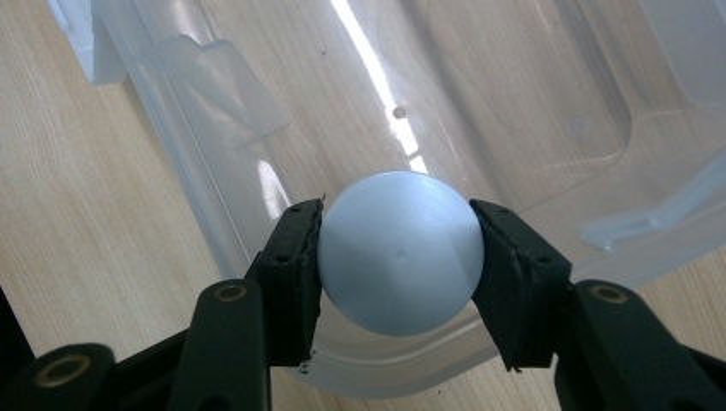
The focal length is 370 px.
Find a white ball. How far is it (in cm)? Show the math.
Location: (396, 250)
Edges: (319, 254), (483, 254)
Size in the image = 483 − 319 = 164 px
Actual size ≈ 3.9 cm
Depth = focal length × actual size / size in the image = 370 × 3.9 / 164 = 8.8 cm
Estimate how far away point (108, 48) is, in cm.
11.8
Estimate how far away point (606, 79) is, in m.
0.188
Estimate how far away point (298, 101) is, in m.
0.185
